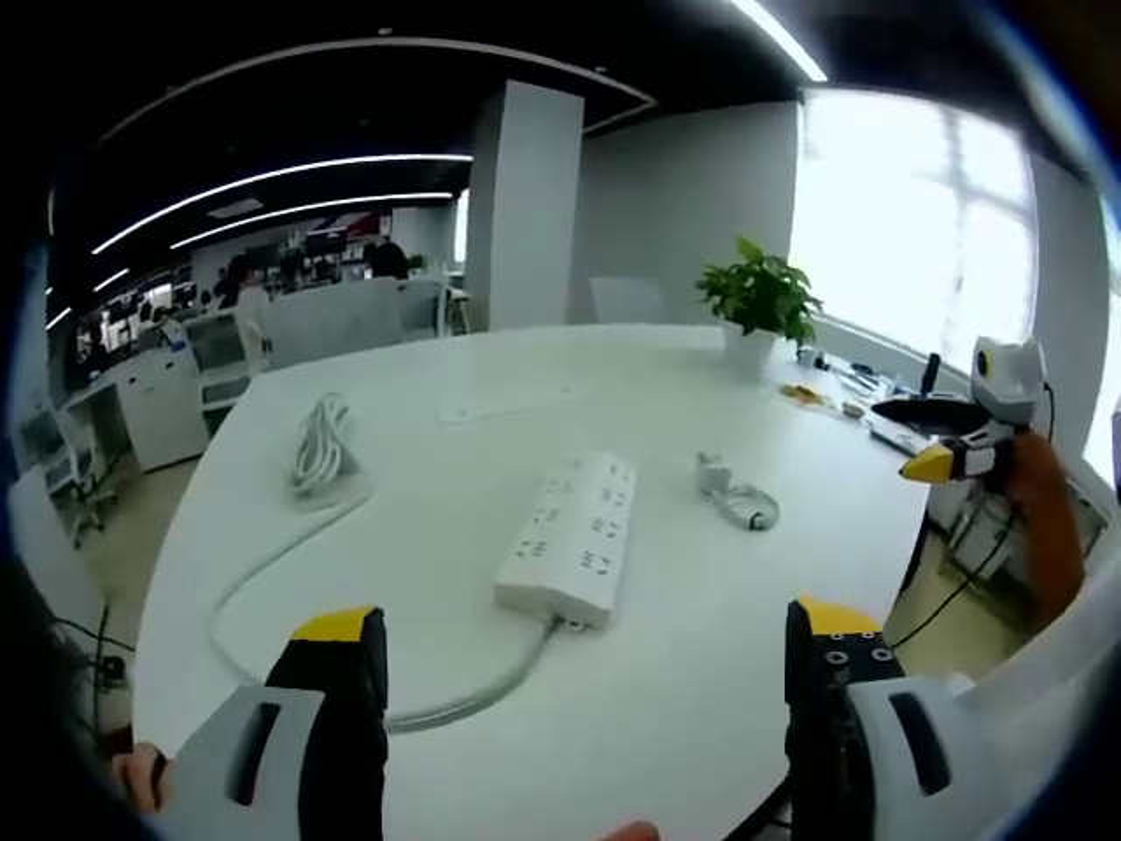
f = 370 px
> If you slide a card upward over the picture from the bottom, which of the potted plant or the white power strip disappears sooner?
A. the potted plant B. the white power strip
B
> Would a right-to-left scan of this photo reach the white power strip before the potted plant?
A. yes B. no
B
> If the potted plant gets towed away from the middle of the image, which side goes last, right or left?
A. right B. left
B
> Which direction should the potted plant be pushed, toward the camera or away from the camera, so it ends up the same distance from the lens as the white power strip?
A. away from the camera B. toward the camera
B
